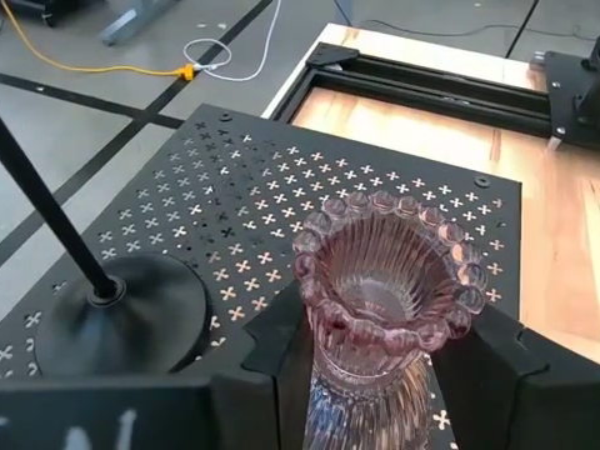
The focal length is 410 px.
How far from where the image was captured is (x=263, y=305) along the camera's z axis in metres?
0.187

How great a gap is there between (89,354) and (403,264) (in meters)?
0.127

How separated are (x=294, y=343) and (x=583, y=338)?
13.56 inches

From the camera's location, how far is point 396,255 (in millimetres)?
91

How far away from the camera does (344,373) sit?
100 mm

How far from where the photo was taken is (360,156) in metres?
0.251

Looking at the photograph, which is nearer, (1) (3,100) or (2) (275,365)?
(2) (275,365)

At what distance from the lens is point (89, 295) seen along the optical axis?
159mm

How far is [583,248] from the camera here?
0.372 m

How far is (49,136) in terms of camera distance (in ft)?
5.891

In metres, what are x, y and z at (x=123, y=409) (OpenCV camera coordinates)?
(-0.015, 0.016, 0.036)

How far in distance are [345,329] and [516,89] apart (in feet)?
1.820

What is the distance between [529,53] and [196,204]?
9.171 ft

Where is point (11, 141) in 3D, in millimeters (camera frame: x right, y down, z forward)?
(-71, -20, 106)

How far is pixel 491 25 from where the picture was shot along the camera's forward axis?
8.478 feet

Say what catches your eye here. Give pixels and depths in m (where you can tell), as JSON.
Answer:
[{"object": "black candlestick", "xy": [109, 318], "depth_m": 0.157}, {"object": "pink glass holder", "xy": [385, 300]}]

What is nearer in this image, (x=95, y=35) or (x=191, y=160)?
(x=191, y=160)

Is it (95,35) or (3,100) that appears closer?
(3,100)
